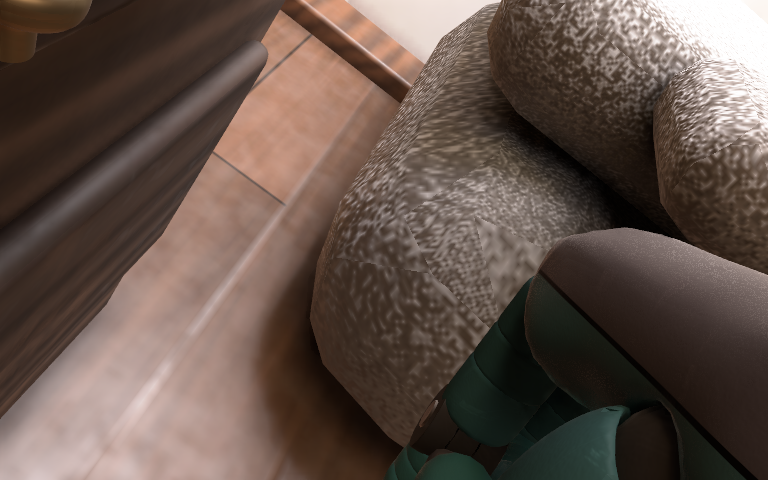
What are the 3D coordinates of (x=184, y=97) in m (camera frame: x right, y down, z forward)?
(-0.099, -0.071, 0.350)

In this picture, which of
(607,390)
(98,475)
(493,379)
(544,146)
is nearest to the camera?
(607,390)

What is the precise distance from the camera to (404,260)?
1.962ft

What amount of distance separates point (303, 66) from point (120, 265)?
771 mm

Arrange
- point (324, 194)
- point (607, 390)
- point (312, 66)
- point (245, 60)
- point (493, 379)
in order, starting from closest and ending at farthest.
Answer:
point (607, 390)
point (493, 379)
point (245, 60)
point (324, 194)
point (312, 66)

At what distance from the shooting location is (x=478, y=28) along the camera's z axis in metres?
0.979

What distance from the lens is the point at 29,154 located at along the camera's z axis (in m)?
0.229

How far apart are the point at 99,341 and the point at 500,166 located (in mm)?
398

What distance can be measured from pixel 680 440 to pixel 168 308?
68.5 cm

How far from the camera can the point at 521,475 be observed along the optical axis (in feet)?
0.279

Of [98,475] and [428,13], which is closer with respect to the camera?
[98,475]

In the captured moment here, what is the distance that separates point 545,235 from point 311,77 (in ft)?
2.163

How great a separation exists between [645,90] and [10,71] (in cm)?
49.7

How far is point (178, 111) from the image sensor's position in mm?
340

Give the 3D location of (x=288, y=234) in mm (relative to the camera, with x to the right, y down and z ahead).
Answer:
(-119, -7, 880)

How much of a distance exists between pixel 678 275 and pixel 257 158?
2.872 feet

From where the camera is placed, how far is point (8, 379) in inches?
14.08

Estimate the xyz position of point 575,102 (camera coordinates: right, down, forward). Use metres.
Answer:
(0.158, -0.113, 0.581)

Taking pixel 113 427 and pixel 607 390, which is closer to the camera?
pixel 607 390

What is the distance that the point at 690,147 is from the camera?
0.442 meters

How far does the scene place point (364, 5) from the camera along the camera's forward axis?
135.5 centimetres

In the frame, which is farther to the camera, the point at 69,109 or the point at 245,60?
the point at 245,60

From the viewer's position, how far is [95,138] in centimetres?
28.2
